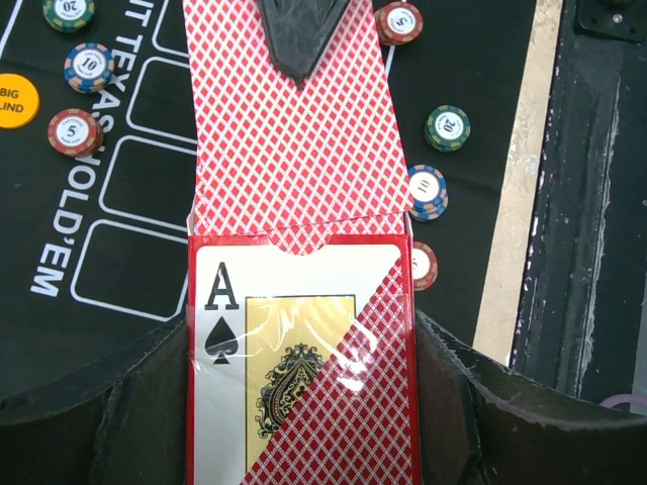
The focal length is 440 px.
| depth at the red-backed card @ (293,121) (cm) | 14 |
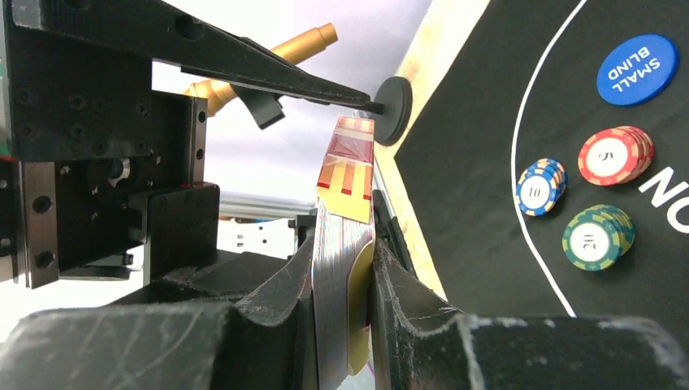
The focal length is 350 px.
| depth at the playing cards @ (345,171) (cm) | 14 |
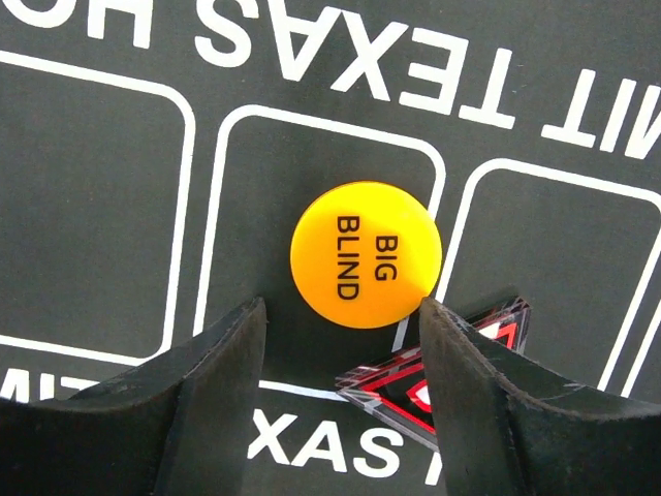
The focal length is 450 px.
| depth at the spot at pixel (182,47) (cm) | 13 |
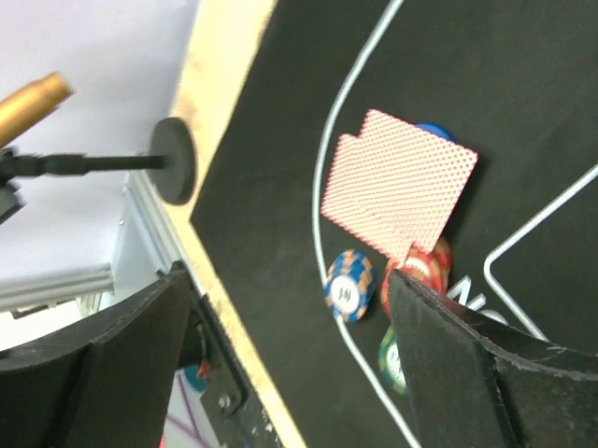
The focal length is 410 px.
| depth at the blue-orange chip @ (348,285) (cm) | 30 |
